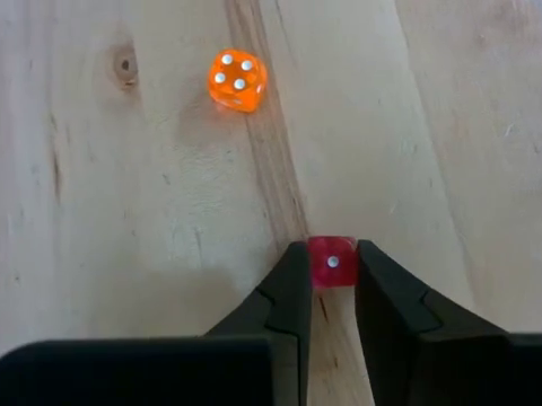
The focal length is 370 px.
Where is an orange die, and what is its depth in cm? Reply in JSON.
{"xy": [236, 74], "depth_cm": 10.5}
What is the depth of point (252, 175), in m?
0.12
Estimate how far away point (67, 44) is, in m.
0.12
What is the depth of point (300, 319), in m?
0.07
